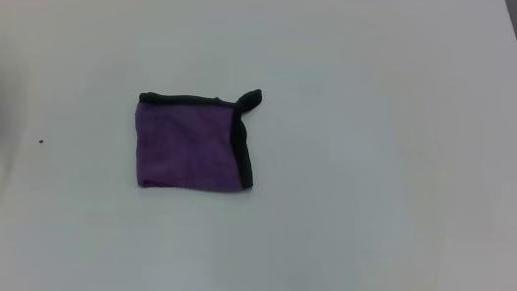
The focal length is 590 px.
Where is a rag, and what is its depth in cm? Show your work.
Position in the image: (190, 148)
Edges: (137, 141), (246, 141)
Size in pixels = 246 - 137 = 109 px
Real size ≈ 10.9 cm
Depth = focal length * real size / size in pixels = 590 * 10.9 / 109 = 59.0 cm
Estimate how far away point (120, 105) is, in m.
0.621
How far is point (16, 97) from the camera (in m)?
0.620
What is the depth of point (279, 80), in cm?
65.2
